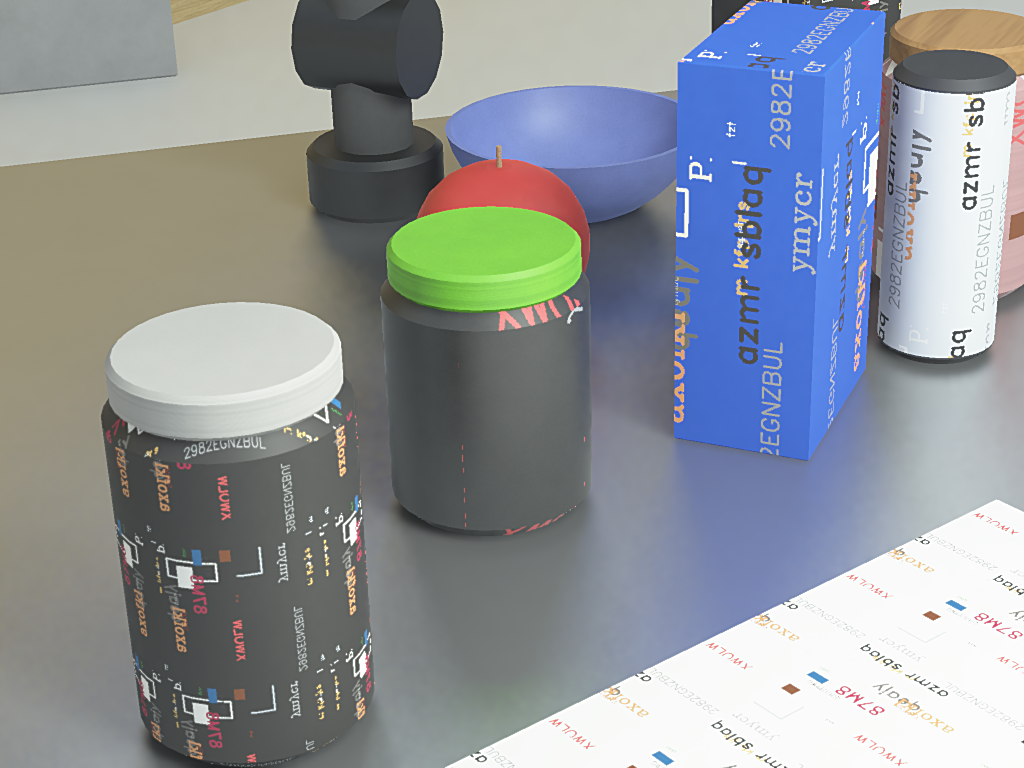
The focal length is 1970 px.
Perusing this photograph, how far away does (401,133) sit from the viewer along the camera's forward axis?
1.07 m

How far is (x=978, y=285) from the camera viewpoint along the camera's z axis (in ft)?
2.89

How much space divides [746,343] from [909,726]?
205 millimetres

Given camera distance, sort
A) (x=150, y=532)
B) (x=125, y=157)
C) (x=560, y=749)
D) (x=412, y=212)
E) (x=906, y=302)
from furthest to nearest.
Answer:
1. (x=125, y=157)
2. (x=412, y=212)
3. (x=906, y=302)
4. (x=560, y=749)
5. (x=150, y=532)

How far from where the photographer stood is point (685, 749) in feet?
2.11

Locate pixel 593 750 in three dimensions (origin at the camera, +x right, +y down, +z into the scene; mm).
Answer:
(27, 120, 645)

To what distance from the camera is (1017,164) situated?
92.6 centimetres

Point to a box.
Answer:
[775,224]

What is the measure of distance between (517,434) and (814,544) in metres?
0.12

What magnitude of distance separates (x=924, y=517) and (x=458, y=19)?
3.08 metres

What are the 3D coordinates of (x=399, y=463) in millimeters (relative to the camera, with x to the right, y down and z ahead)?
(-44, 31, 775)

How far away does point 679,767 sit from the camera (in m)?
0.64

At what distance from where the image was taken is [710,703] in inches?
26.24

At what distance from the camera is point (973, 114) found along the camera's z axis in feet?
2.77

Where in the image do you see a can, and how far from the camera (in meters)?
(945, 204), 0.861 meters

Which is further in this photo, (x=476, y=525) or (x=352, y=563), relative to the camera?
(x=476, y=525)

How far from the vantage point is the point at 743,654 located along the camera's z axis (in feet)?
2.27

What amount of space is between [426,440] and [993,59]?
1.029ft

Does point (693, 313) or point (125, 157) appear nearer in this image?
point (693, 313)
